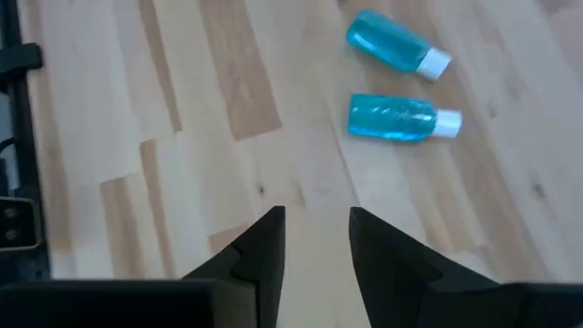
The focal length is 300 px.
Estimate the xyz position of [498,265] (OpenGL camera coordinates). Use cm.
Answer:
(16.6, -8.2, -24.4)

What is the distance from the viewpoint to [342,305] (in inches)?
9.61

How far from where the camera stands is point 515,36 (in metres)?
0.283

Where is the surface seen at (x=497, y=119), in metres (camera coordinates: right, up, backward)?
(0.181, 0.039, -0.268)

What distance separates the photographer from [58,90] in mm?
298

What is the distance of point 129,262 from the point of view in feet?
0.855

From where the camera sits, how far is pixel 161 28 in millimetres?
306

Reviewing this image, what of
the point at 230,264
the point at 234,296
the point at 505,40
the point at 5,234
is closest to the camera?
the point at 234,296

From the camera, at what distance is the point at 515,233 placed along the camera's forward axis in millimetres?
248

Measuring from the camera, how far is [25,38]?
1.024ft

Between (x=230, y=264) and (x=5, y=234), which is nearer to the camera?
(x=230, y=264)

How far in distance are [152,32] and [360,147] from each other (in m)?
0.237

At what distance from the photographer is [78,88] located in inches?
11.71

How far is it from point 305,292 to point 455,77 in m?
0.232

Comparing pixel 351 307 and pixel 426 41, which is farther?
pixel 426 41

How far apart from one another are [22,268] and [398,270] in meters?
0.331

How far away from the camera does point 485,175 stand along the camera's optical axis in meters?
0.259

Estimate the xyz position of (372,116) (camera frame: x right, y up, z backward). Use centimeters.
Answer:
(6.8, 4.0, -25.6)

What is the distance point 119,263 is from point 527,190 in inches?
13.89

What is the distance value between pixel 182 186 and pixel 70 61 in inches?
7.07

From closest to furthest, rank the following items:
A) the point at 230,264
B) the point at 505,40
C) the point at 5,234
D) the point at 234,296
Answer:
the point at 234,296 → the point at 230,264 → the point at 5,234 → the point at 505,40

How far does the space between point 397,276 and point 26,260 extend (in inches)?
12.87

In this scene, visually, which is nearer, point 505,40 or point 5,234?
point 5,234
